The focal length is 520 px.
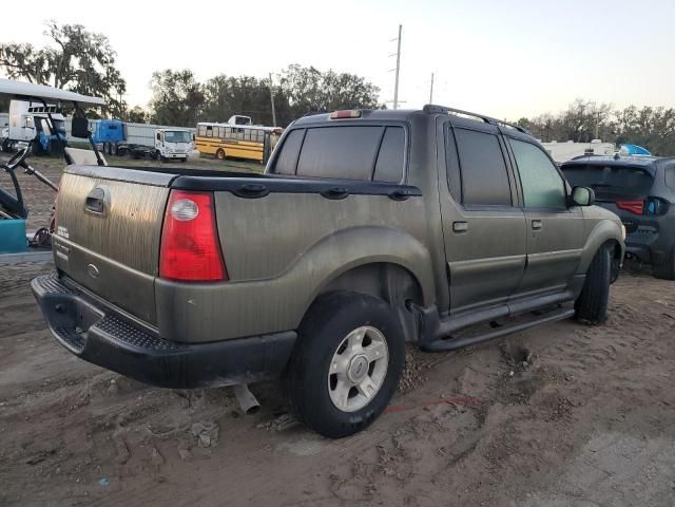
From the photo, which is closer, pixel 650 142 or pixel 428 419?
pixel 428 419

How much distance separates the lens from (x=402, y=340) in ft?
10.5

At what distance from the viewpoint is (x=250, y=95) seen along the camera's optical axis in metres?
64.8

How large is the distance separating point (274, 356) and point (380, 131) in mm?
1795

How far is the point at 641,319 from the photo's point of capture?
5598 millimetres

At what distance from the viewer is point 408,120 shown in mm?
3445

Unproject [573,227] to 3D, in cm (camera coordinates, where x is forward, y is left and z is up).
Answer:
(470, -214, 24)

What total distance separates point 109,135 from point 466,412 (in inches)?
1484

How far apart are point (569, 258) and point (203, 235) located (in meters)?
3.59

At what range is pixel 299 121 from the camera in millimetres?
4418

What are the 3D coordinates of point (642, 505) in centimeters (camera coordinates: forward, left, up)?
(257, -152, -125)

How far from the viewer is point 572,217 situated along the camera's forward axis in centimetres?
471

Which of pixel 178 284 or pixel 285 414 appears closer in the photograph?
pixel 178 284

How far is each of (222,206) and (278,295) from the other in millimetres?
522

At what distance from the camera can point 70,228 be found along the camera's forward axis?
10.5ft

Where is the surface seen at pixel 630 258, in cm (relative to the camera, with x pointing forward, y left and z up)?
(788, -446, -7)

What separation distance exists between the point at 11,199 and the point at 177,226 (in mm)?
4667

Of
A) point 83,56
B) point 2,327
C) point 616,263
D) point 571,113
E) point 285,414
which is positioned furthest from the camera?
point 571,113

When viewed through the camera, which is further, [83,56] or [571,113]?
[571,113]

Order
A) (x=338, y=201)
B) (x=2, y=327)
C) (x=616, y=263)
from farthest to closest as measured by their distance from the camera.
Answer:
(x=616, y=263)
(x=2, y=327)
(x=338, y=201)

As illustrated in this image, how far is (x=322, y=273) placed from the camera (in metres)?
2.72

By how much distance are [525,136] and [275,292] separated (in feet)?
9.59

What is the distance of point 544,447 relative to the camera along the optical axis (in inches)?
120
